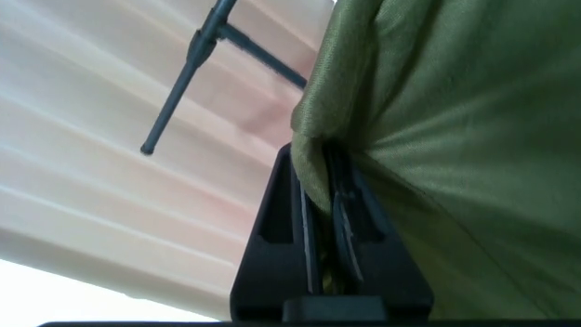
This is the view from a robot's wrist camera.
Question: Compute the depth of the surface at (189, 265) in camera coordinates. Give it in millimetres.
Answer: 1107 mm.

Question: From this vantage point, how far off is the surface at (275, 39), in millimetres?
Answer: 635 mm.

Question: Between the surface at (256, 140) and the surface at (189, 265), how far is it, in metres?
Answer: 0.611 m.

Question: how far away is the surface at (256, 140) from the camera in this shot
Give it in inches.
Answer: 31.0 in.

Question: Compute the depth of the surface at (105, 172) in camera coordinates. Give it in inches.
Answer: 32.3 in.

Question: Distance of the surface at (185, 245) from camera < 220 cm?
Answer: Yep.

